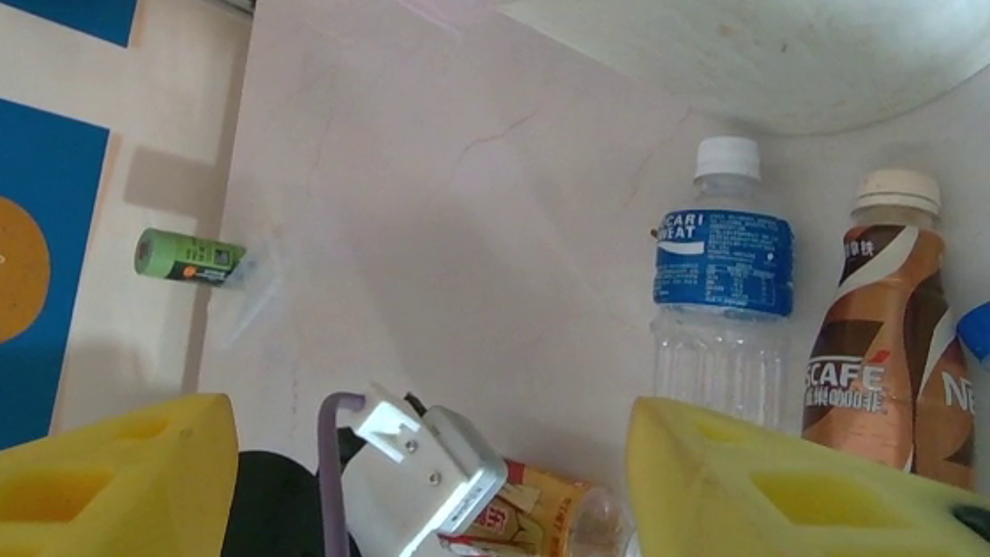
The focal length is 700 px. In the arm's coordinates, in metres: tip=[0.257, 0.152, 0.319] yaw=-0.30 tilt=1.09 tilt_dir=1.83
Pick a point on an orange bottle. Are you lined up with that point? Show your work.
Orange bottle: pixel (890, 401)
Going straight down, the gripper lands at: (915, 449)
Offset right in the image ≈ -0.004 m
Offset up in the image ≈ 0.017 m
Image right, in the arm's axes = (cos(yaw), sin(yaw)) = (cos(-0.30), sin(-0.30)) = (0.955, -0.296)
Image up, in the arm's axes = (-sin(yaw), cos(yaw)) = (0.296, 0.955)
Move = offset right × image right + offset up × image up = -0.004 × (0.955, -0.296) + 0.017 × (0.296, 0.955) = (0.001, 0.017) m
New position = tip + move = (0.257, 0.152) + (0.001, 0.017) = (0.258, 0.169) m
Length of the move = √(0.001² + 0.017²) = 0.017 m
Lined up (within 0.02 m)? 0.017 < 0.02, so yes
